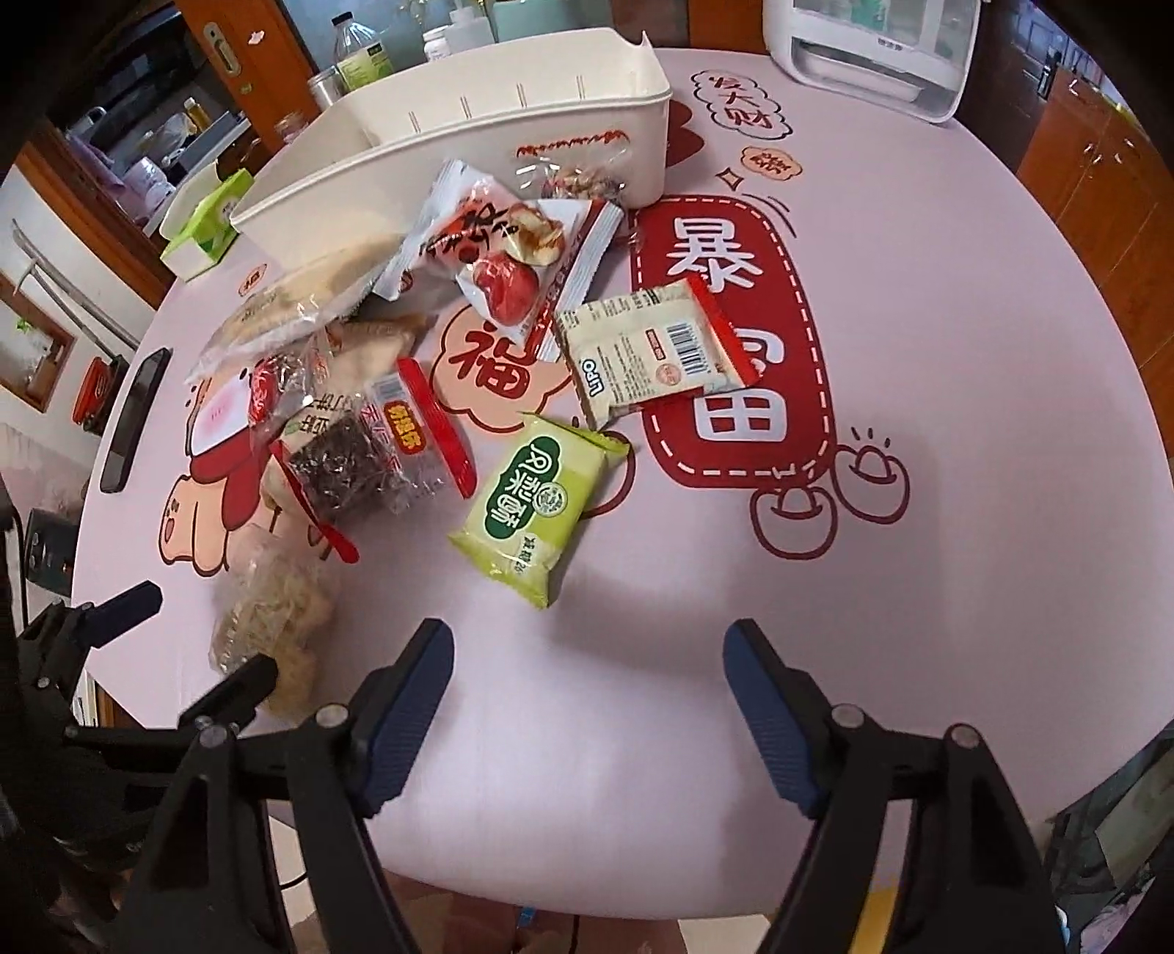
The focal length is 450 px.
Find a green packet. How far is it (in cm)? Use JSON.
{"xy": [527, 508], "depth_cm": 17.0}
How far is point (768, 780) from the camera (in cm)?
14.1
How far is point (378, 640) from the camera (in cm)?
17.8
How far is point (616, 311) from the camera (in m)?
0.191
